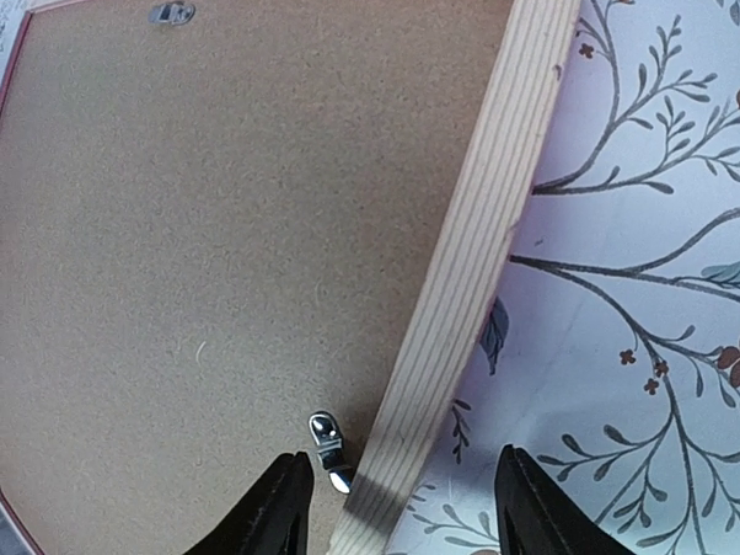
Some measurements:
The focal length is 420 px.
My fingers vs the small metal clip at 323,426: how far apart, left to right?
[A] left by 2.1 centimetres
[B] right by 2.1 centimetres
A
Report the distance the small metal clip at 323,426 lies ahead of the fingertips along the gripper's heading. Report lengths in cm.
1.4 centimetres
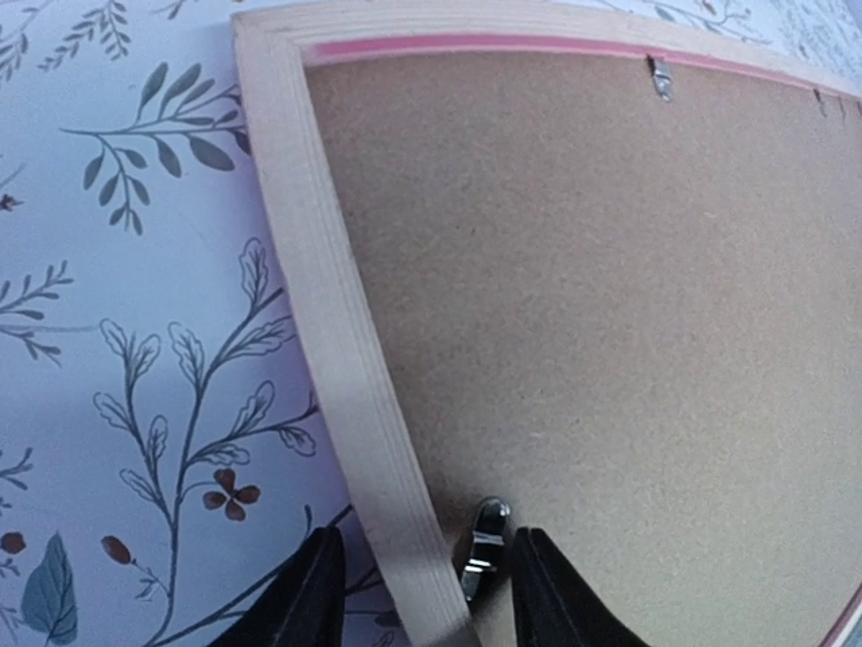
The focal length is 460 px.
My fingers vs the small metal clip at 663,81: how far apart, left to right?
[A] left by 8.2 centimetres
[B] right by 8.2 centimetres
B
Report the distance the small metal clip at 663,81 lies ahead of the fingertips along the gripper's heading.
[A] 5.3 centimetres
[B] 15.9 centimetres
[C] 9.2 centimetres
C
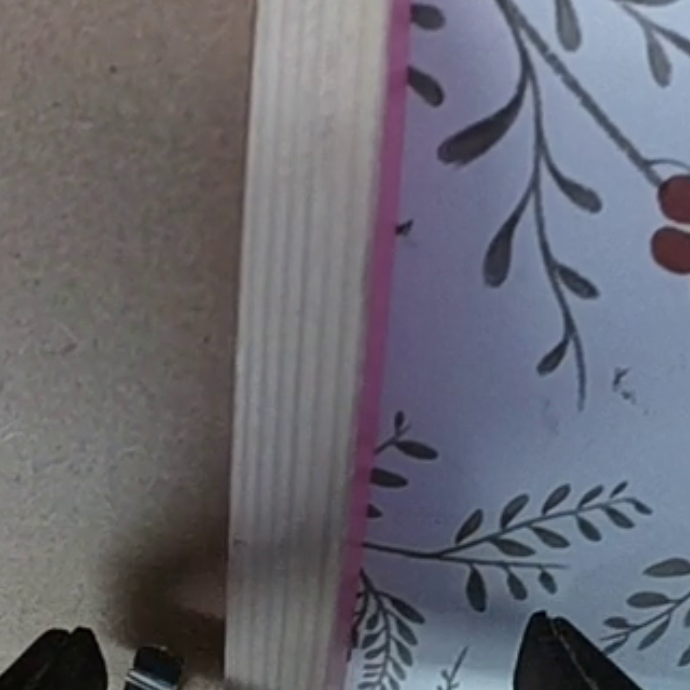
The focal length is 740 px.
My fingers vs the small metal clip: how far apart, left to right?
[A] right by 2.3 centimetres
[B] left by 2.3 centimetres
B
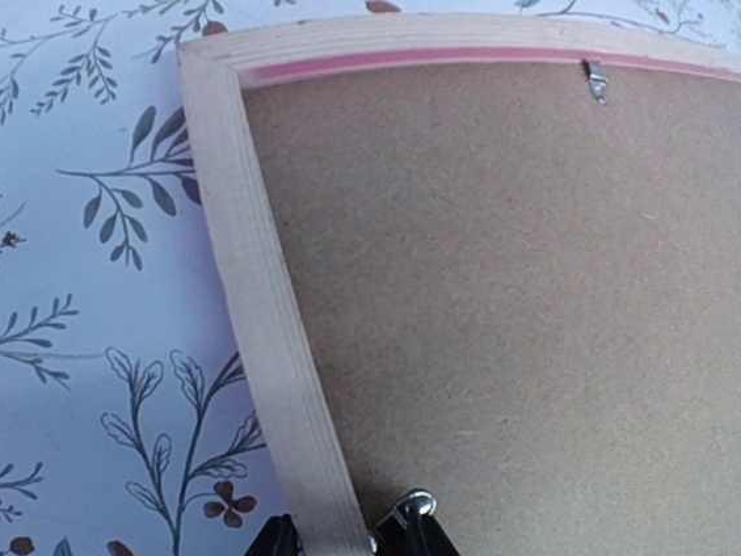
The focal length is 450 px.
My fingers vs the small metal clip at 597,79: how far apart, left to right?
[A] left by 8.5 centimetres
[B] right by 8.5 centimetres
B
